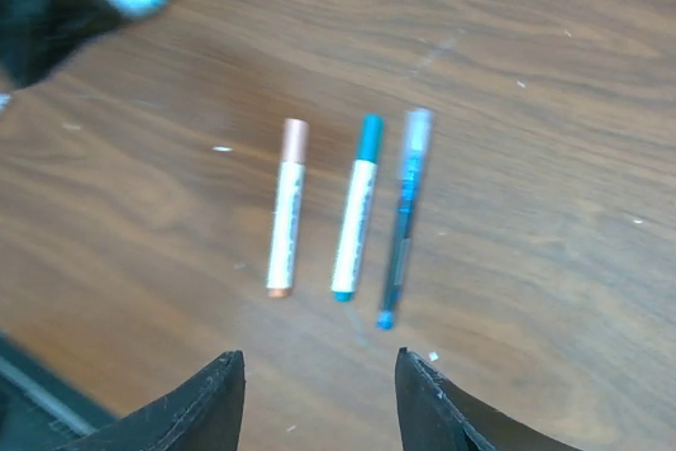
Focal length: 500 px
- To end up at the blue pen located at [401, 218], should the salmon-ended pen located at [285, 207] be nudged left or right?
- Right.
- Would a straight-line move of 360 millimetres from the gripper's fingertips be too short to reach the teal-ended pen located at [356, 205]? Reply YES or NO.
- NO.
